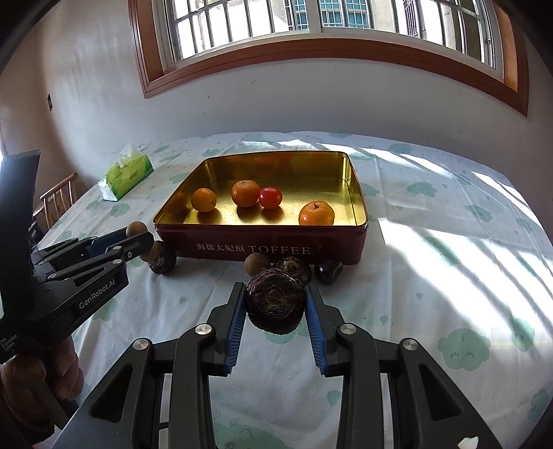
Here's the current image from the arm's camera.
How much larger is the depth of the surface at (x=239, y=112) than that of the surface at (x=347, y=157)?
37.8 cm.
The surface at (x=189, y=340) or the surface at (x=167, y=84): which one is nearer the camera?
The surface at (x=189, y=340).
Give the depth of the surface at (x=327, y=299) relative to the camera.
18.3 cm.
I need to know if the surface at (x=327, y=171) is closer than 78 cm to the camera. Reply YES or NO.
YES.
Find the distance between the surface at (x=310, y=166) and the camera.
32.4 cm.
